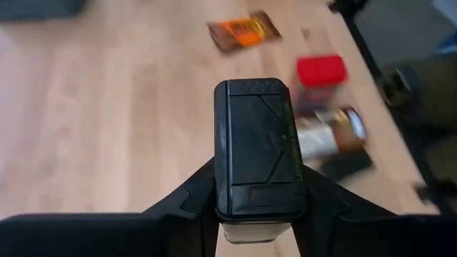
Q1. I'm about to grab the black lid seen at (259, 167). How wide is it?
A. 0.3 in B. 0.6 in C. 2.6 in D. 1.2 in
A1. D

